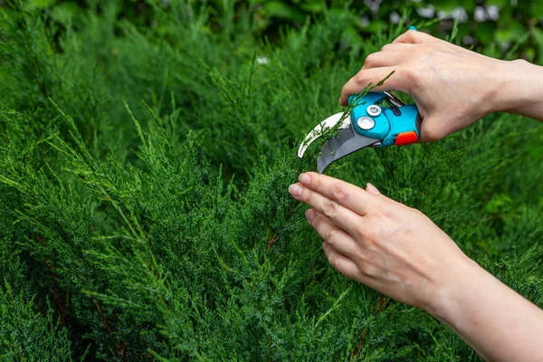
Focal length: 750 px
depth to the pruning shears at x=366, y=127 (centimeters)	70
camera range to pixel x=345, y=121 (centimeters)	72
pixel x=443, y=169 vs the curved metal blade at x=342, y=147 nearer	curved metal blade at x=342, y=147
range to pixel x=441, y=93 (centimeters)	73
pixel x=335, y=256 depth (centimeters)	70
